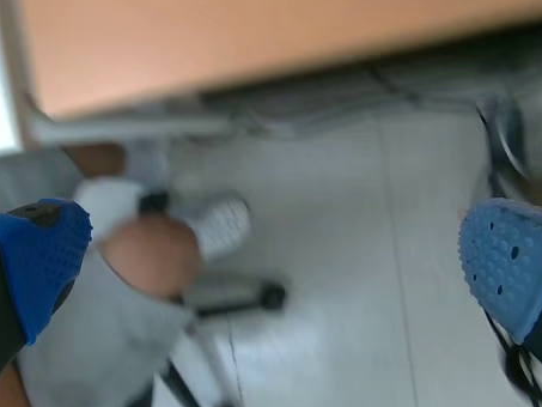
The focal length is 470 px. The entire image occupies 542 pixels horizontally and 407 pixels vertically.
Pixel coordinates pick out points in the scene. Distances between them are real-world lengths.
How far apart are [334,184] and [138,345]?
24.06 inches

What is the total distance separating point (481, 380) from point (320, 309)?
1.243ft

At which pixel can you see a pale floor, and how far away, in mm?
(359, 310), 1144 mm

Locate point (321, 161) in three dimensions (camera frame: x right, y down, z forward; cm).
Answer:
(11.6, -10.0, 111.7)

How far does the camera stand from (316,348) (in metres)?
1.196

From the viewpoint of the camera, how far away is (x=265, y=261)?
1.203 m

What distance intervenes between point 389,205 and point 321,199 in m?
0.155

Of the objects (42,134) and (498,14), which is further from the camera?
(42,134)

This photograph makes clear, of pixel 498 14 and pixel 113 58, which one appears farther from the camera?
pixel 113 58

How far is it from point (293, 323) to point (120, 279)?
0.651 meters

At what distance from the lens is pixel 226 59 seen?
37.3 centimetres

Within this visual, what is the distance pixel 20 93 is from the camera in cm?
44.6

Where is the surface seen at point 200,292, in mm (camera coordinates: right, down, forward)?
(-195, 244, 1284)

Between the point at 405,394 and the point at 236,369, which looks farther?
the point at 236,369

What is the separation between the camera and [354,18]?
34.3 centimetres

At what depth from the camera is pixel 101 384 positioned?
0.667 metres

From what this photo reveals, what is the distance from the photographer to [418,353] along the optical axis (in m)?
1.113

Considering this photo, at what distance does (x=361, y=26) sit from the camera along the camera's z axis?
1.126 ft
